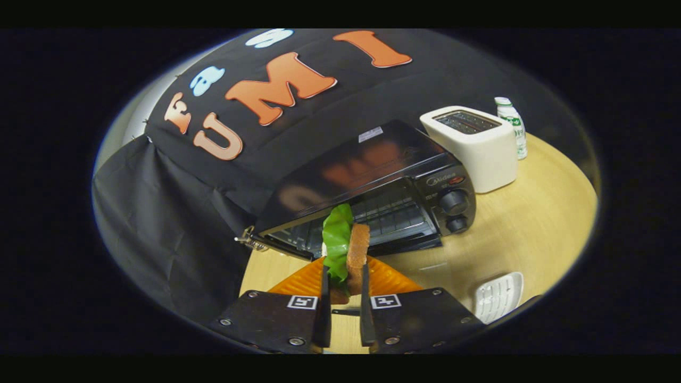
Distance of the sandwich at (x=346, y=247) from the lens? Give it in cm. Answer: 13.1 centimeters
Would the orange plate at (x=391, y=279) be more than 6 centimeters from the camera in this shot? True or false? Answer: true
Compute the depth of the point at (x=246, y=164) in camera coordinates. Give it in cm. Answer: 77.7 centimeters
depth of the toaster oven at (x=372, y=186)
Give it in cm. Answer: 17.7 centimeters
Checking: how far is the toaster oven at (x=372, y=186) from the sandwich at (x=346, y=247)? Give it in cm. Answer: 7.9 centimeters
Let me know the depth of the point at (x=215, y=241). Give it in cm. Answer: 94.6 centimeters
